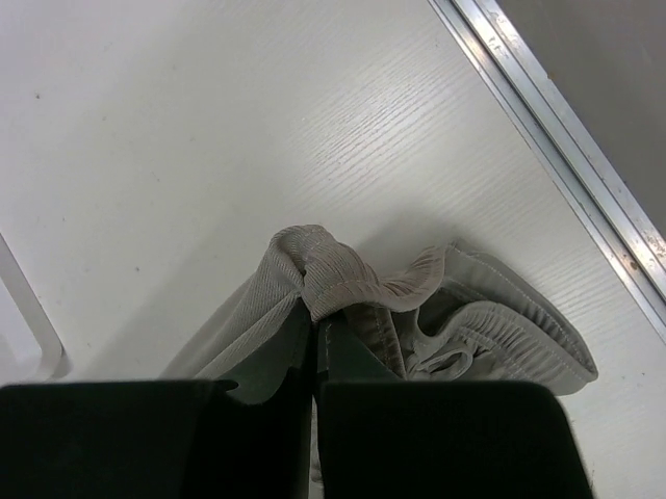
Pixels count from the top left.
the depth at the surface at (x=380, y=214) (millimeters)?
282 millimeters

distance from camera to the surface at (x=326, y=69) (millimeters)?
273 millimeters

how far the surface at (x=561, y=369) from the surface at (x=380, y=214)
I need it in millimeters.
148 millimeters

